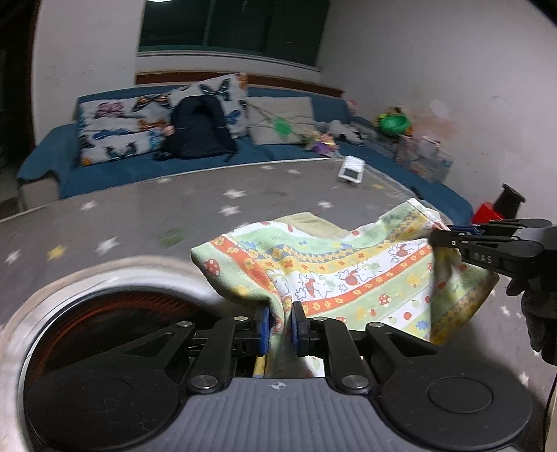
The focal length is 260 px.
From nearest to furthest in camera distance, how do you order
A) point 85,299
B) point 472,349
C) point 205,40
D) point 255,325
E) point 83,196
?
1. point 255,325
2. point 85,299
3. point 472,349
4. point 83,196
5. point 205,40

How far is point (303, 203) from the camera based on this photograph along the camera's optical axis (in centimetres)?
40.0

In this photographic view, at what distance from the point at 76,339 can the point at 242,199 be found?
0.284 meters

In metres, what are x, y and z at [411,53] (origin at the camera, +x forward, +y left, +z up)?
(1.517, -1.077, 1.577)

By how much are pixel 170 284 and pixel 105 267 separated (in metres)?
0.075

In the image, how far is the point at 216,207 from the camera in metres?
0.344

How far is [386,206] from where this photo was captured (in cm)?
46.2

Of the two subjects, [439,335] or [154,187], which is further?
[154,187]

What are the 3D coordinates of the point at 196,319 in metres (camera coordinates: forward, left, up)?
(0.207, 0.072, -0.064)

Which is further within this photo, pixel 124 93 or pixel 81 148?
pixel 124 93

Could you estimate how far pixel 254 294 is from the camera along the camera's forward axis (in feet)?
0.447

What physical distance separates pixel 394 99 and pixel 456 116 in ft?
1.934

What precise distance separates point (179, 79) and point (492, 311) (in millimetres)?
1919

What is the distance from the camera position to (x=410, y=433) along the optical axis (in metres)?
0.038

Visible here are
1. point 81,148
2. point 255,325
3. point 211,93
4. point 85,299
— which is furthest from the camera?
point 211,93

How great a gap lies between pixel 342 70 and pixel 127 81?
78.28 inches

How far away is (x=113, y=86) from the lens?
1.156 m

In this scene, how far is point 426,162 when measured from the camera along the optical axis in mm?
1535

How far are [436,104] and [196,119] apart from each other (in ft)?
5.581

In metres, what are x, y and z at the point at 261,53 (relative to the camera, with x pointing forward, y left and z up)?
(2.045, 0.193, 1.870)

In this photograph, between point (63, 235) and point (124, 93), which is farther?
point (124, 93)

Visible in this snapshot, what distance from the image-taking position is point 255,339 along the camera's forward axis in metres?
0.098

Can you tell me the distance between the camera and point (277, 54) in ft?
6.898
